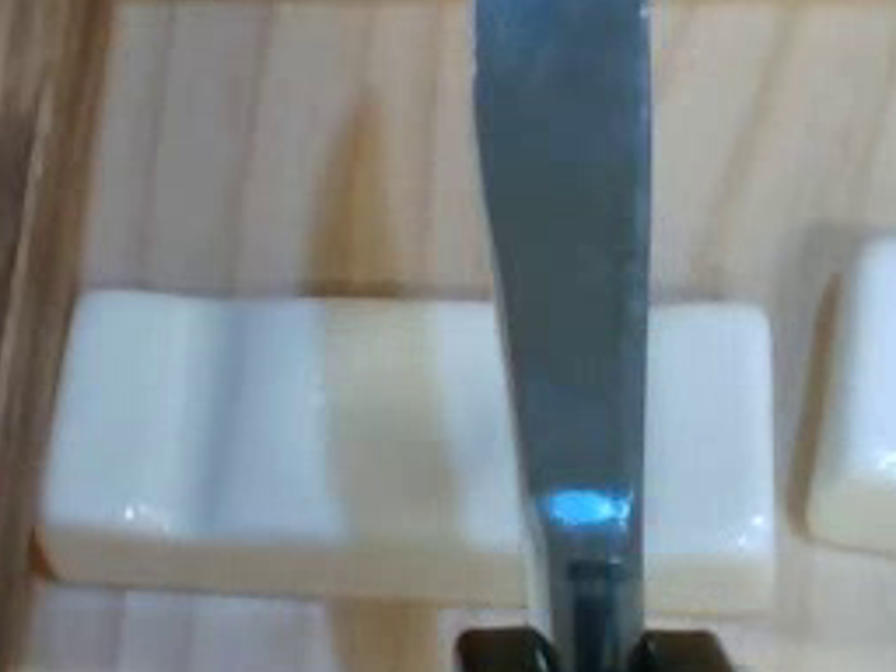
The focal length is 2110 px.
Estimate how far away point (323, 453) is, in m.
0.303
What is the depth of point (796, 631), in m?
0.308
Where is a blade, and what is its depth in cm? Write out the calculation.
Pixel: (600, 348)
Endpoints: (484, 178), (645, 178)
Size in pixels = 645 - 484 = 161 px
Physical size ~ 1.3 cm
Distance = focal length * physical size / size in pixels = 2110 * 1.3 / 161 = 17.0 cm
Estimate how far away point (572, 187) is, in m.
0.171
